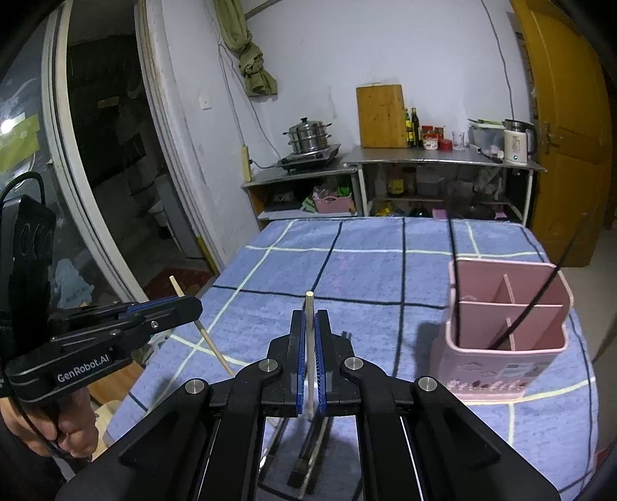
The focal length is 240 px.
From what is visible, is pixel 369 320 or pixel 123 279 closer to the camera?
pixel 369 320

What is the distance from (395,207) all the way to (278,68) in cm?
133.4

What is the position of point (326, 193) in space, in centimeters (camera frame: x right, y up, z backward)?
(11.8, 38.0, -133.6)

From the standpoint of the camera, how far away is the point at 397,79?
1.109m

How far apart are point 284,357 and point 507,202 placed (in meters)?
1.702

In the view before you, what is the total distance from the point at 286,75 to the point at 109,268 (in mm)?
1632

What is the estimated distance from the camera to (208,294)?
1.609 ft

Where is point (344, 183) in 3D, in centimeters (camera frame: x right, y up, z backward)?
(21.3, 42.9, -128.3)

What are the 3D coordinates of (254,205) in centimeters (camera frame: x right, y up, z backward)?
(-34.6, 35.4, -152.7)

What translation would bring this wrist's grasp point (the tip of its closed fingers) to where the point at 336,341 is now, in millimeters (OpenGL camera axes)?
(11, 3, 36)

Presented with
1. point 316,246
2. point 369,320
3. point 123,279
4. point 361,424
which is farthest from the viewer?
point 123,279

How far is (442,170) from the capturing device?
1.277 m

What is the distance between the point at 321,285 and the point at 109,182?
3413 mm

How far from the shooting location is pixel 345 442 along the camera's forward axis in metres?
0.204

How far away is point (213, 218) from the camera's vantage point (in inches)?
51.28

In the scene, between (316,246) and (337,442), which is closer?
(337,442)

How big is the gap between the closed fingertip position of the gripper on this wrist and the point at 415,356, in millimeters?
223

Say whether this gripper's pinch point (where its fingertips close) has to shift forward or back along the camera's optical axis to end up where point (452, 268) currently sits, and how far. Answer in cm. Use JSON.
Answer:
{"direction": "forward", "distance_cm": 7.4}

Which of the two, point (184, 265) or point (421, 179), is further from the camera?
point (184, 265)

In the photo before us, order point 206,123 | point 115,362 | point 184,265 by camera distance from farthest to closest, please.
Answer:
point 184,265
point 206,123
point 115,362

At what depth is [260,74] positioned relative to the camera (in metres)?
1.280

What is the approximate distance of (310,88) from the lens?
4.393 feet

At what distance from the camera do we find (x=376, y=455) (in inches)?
1.60

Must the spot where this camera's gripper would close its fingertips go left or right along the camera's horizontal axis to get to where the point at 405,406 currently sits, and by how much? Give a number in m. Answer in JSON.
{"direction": "right", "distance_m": 0.031}

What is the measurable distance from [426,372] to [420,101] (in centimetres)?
156.3

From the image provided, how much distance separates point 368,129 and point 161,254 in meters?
2.580

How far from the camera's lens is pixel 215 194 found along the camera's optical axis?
1255 millimetres
